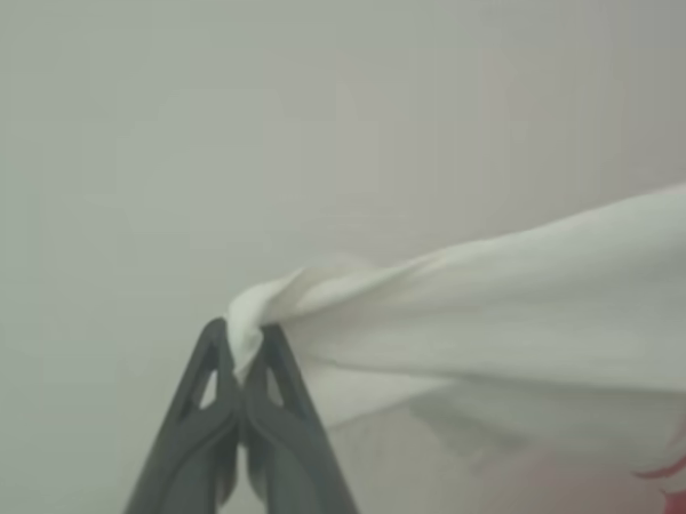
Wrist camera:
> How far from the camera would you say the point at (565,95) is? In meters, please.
0.307 m
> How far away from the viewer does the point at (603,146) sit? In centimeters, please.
31.4 cm
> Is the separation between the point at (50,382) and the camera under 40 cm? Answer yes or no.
yes
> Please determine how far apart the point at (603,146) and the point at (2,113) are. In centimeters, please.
30.3 cm
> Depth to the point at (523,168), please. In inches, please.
12.1 in
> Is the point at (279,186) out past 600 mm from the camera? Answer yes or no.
no
